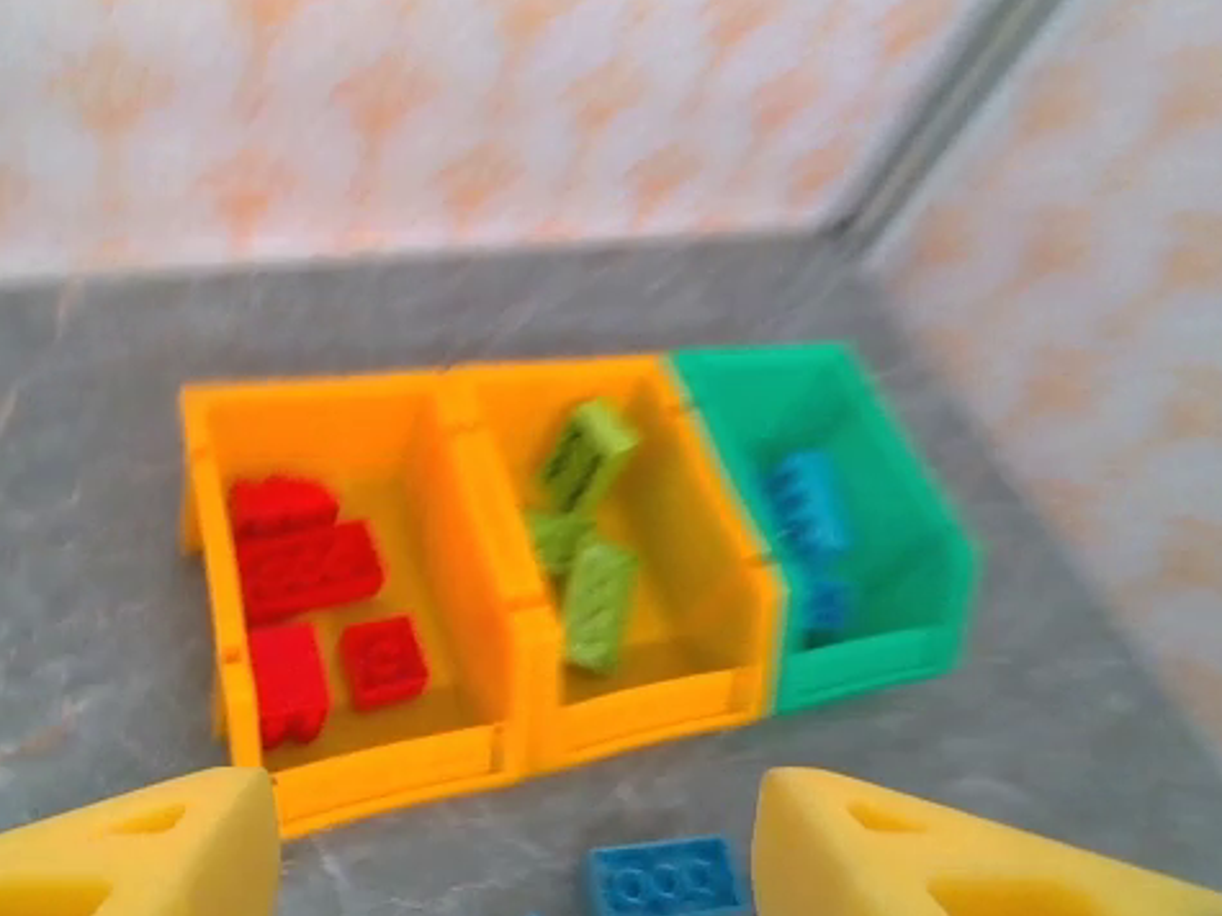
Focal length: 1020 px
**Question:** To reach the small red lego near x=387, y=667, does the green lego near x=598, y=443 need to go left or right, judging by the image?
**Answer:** Left.

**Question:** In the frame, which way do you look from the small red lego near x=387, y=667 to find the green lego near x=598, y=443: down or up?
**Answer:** Up.

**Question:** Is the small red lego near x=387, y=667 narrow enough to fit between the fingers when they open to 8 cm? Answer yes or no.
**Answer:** Yes.

